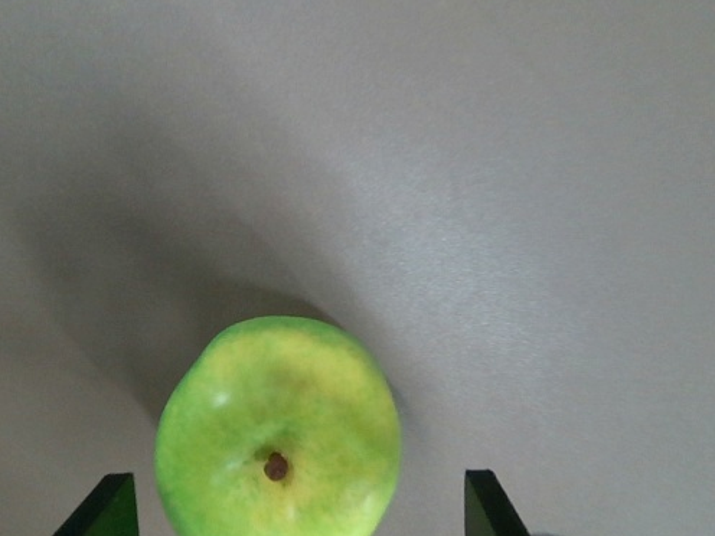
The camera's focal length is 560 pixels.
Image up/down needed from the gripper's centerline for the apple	up
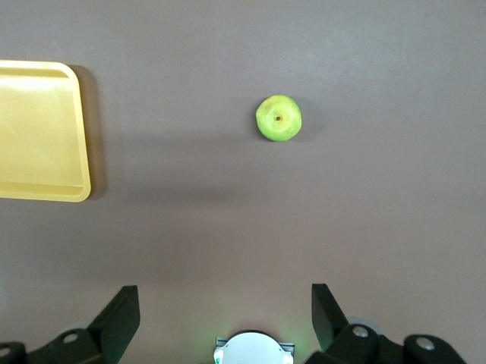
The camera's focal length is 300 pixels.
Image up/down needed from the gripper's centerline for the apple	up
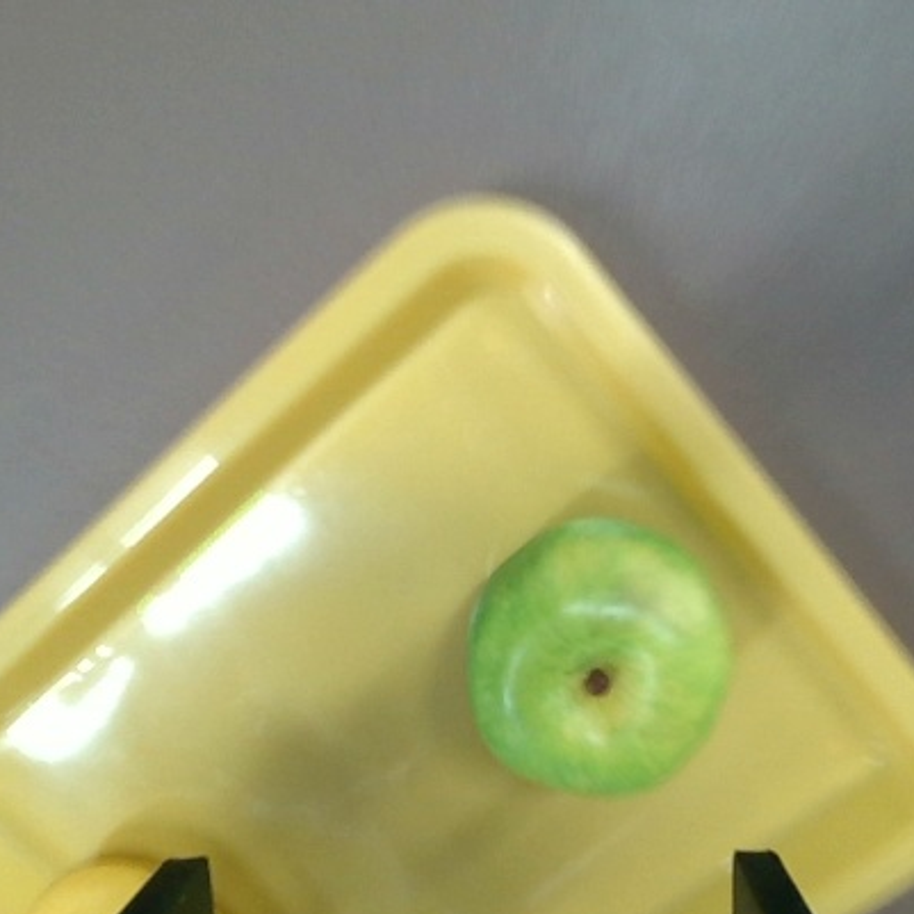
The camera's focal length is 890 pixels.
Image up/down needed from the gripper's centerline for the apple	up
